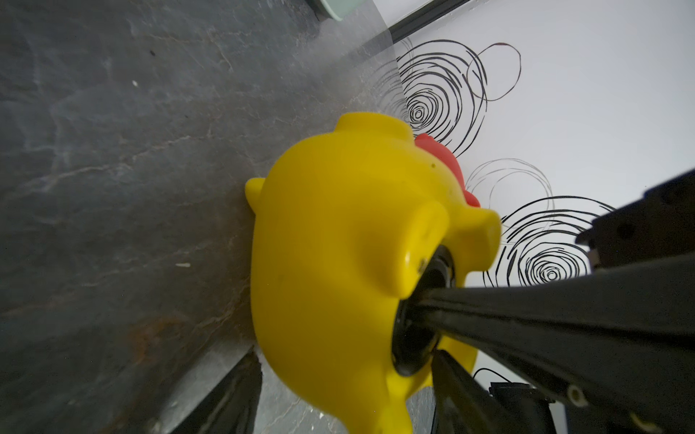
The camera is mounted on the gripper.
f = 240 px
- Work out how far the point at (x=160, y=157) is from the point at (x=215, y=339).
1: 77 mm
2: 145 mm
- 1
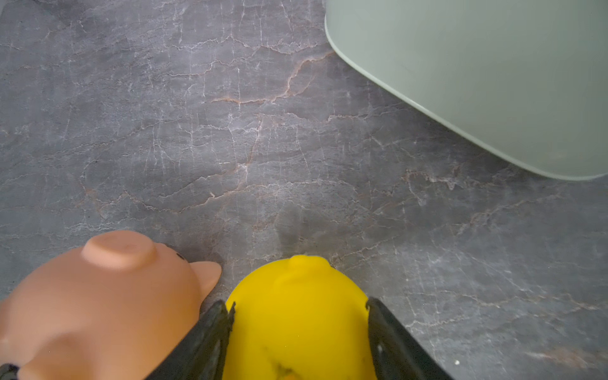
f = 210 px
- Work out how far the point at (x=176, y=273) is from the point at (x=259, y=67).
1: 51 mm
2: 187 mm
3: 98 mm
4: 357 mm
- 2
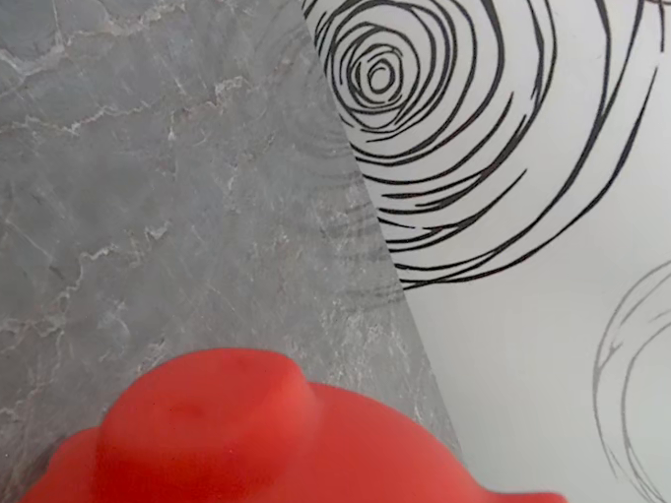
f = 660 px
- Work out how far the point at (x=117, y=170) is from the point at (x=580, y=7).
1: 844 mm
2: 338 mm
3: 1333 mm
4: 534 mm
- 2
